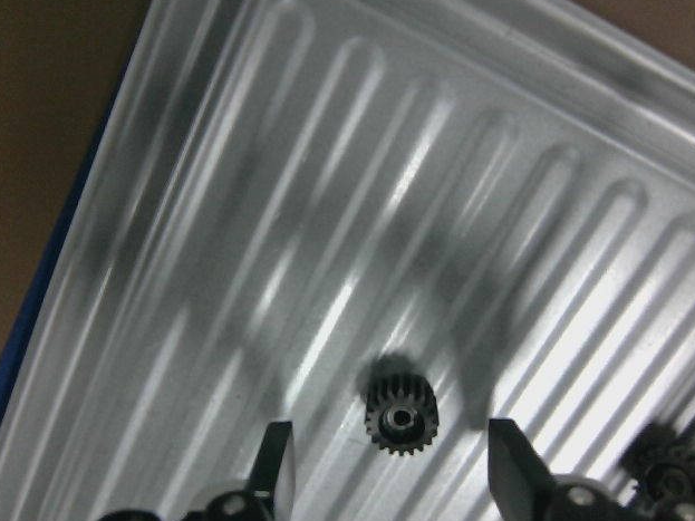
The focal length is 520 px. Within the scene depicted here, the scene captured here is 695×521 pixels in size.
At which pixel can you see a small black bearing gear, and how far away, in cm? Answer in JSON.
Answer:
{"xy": [402, 416], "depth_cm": 15.3}

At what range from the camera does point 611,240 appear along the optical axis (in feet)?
0.477

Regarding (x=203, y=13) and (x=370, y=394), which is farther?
(x=370, y=394)

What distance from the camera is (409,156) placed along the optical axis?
142 mm

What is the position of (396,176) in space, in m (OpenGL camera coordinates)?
(0.014, 0.023, -0.144)

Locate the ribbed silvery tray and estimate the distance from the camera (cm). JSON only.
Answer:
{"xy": [327, 193], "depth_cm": 14.6}

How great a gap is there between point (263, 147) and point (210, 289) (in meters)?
0.045

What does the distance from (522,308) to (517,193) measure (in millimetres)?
34

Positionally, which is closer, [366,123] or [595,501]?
[595,501]

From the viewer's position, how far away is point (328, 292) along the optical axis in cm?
15.4

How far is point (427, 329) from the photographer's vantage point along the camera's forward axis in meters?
0.155

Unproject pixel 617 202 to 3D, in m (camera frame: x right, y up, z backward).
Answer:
(0.075, 0.016, -0.143)

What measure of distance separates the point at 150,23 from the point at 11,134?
0.052 meters

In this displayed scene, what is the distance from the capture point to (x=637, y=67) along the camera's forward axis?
0.432ft

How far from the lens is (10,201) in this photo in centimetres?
15.4

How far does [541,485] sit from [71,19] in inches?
6.56

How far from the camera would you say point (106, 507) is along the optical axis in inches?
6.96

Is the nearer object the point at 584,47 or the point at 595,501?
the point at 595,501

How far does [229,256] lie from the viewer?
15.2cm
